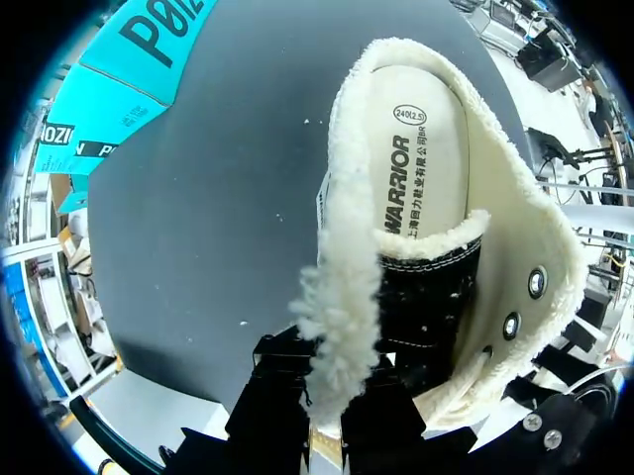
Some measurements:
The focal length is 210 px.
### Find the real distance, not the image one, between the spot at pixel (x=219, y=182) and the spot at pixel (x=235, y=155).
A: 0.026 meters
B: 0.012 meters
A

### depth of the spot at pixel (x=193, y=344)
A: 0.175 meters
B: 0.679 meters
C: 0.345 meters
A

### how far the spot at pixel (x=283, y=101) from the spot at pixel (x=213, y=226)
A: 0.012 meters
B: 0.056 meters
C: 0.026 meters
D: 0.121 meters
D

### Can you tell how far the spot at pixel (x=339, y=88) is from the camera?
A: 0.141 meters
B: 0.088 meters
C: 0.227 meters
A

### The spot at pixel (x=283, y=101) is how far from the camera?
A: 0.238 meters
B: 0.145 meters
B

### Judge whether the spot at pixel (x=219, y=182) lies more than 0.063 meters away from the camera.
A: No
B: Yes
B

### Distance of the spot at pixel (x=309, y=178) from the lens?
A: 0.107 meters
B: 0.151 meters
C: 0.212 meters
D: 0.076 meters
B

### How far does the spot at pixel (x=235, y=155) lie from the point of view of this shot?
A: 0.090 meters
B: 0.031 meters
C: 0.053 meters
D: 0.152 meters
D

